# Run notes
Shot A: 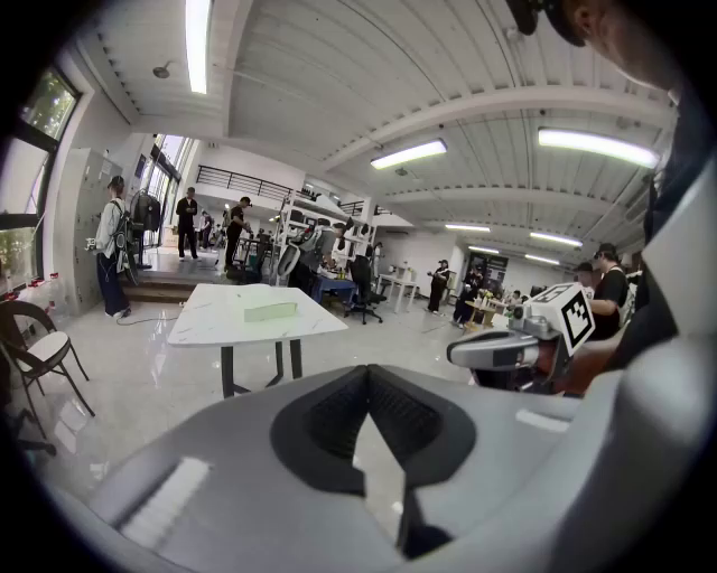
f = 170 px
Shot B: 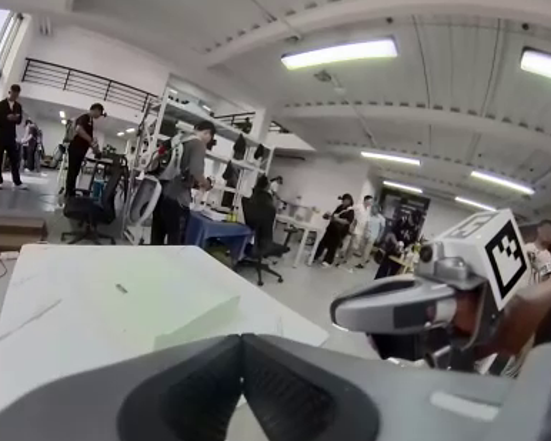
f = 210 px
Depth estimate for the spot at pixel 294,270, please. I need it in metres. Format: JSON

{"value_m": 3.56}

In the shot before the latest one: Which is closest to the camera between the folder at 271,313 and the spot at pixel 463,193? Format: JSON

{"value": "folder at 271,313"}

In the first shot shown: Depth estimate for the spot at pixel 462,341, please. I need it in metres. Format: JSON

{"value_m": 0.20}

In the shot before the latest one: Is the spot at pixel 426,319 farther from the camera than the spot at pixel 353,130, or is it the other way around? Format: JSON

{"value": "spot at pixel 426,319"}

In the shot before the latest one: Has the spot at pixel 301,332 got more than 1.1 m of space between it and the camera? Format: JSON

{"value": false}

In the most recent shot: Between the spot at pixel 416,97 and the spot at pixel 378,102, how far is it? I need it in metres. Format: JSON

{"value_m": 0.60}

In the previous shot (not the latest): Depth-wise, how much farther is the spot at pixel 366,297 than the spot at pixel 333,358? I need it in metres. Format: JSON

{"value_m": 1.04}

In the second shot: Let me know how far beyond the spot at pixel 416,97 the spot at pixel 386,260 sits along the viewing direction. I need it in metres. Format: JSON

{"value_m": 0.66}

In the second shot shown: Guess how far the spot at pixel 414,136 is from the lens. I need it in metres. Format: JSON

{"value_m": 3.77}

